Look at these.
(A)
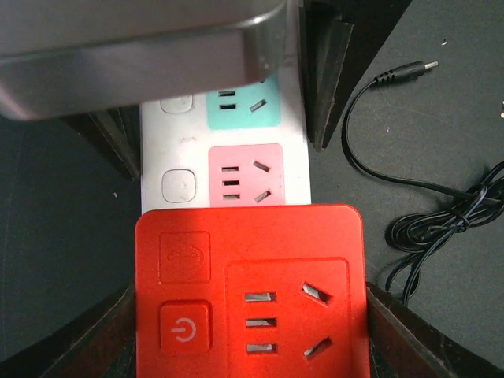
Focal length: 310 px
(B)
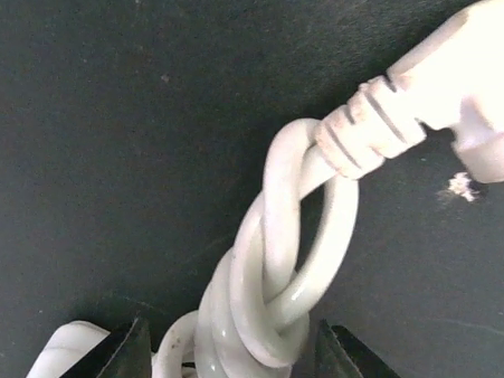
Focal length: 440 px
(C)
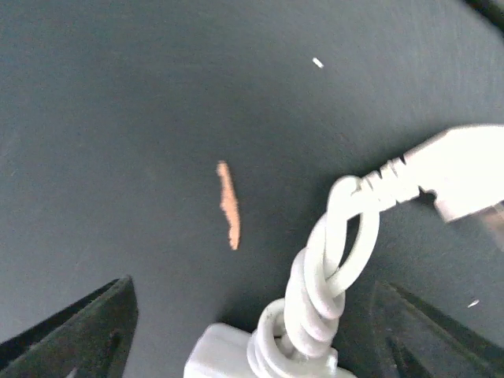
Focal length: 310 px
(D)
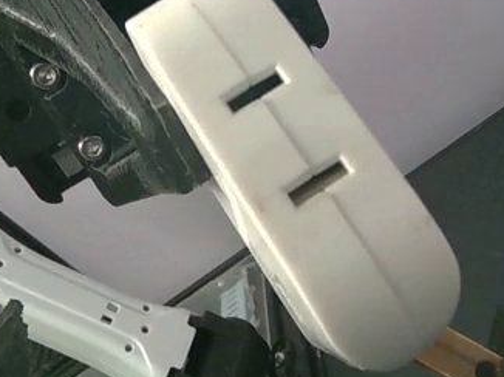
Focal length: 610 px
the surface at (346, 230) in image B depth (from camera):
3.3 in
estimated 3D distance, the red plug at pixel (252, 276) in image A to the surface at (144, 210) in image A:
3.1 in
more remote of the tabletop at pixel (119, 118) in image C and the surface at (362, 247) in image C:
the tabletop at pixel (119, 118) in image C
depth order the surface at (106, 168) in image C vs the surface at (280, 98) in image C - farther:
the surface at (106, 168) in image C
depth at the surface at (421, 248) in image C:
4.6 in
